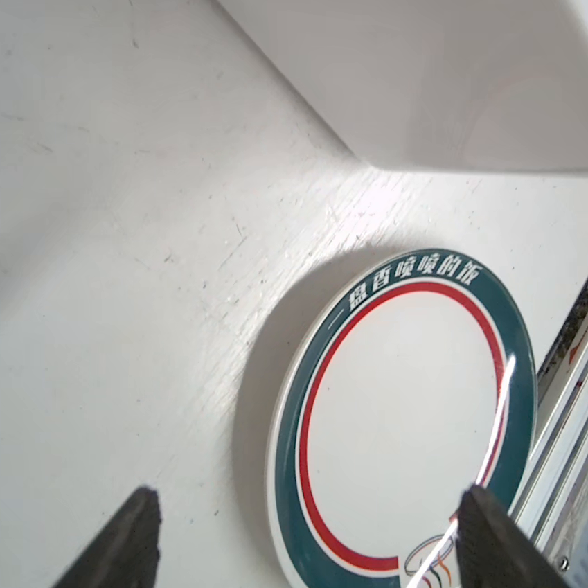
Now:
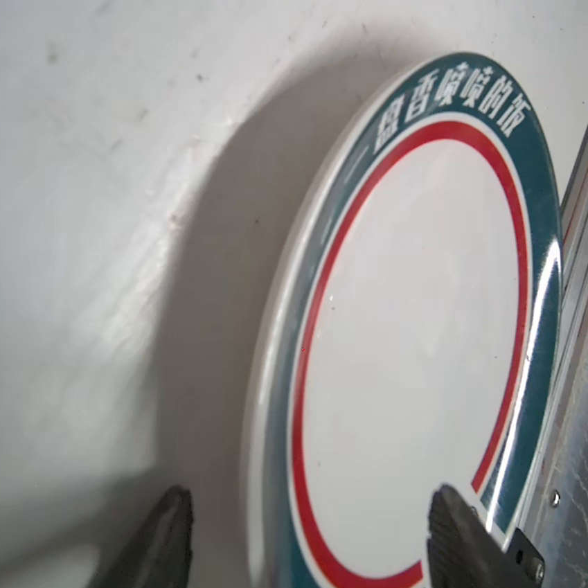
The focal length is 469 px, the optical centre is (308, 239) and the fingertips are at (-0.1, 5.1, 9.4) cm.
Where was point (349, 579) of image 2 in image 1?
[349, 553]
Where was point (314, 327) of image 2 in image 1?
[317, 398]
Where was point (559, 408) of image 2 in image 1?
[574, 486]
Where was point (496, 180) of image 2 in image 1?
[465, 310]
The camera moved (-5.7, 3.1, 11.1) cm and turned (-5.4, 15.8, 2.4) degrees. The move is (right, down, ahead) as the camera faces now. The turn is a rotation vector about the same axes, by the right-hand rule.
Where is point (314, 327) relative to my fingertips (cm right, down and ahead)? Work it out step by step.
Match in image 1: (317, 398)
Lens distortion: small
Corrected for the turn = (317, 398) rotated by (5.4, -15.8, -2.4) degrees = (192, 356)
Shift in x = 192 - 314 = -122 px
Pixels from centre = 192 - 308 = -116 px
Depth = (focal length × move right - pixels from centre × move ahead) / shift = (469 × (-5.7) - (-116) × 11.1) / (-122) = (-2673.3 - (-1287.6)) / (-122) = -1385.7 / (-122) = 11.4 cm
Right of the camera = (x - centre x) × depth / focal length = (314 - 308) × 11.4 / 469 = 0.1 cm
Down from the camera = (y - centre y) × depth / focal length = (327 - 239) × 11.4 / 469 = 2.1 cm
From the fingertips = (right, down, depth) - fingertips = (0.1, 2.1, 11.4) - (-0.1, 5.1, 9.4) = (0.2, -3.0, 2.0) cm
Between the fingers? no
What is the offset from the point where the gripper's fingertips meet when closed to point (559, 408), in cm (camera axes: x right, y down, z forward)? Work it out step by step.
Match in image 1: (574, 486)
Lens distortion: small
Corrected for the turn = (574, 486) rotated by (5.4, -15.8, -2.4) degrees = (424, 403)
Shift in x = 424 - 559 = -135 px
Pixels from centre = 424 - 308 = 116 px
Depth = (focal length × move right - pixels from centre × move ahead) / shift = (469 × (-5.7) - 116 × 11.1) / (-135) = (-2673.3 - 1287.6) / (-135) = -3960.9 / (-135) = 29.3 cm
Right of the camera ≈ 15.8 cm
Down from the camera ≈ 10.0 cm
From the fingertips = (right, down, depth) - fingertips = (15.8, 10.0, 29.3) - (-0.1, 5.1, 9.4) = (15.9, 4.9, 19.9) cm
Between the fingers? no
